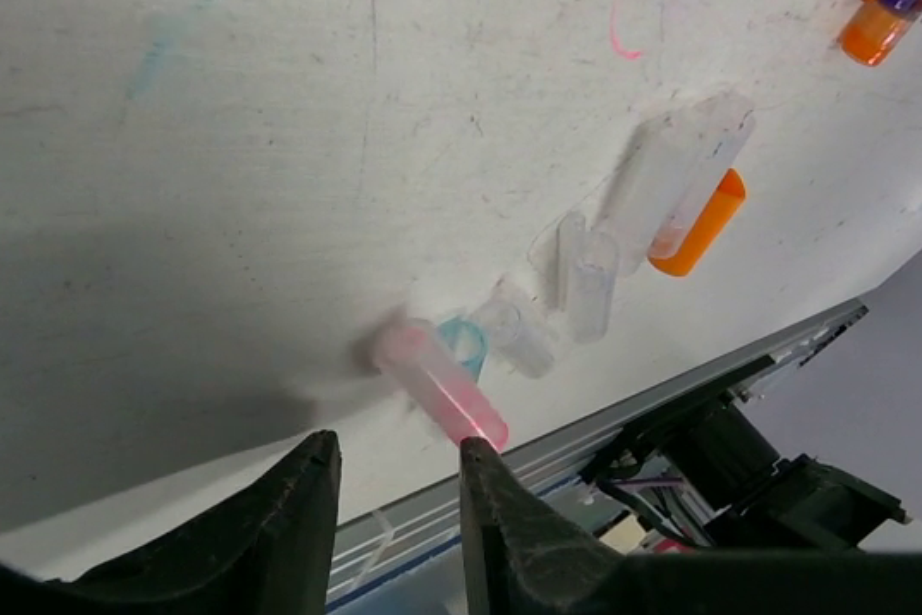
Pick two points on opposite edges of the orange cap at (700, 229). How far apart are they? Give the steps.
Actual size: about 3.1 cm
Edges: (664, 273), (742, 182)
Size in the image = sqrt((742 - 664)^2 + (273 - 182)^2) = 120 px
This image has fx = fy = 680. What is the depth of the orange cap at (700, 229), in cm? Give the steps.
Depth = focal length * actual size / size in the image = 680 * 3.1 / 120 = 17.6 cm
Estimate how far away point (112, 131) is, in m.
0.070
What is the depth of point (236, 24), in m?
0.068
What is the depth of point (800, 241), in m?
0.285
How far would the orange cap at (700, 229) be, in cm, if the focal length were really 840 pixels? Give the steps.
Depth = focal length * actual size / size in the image = 840 * 3.1 / 120 = 21.7 cm
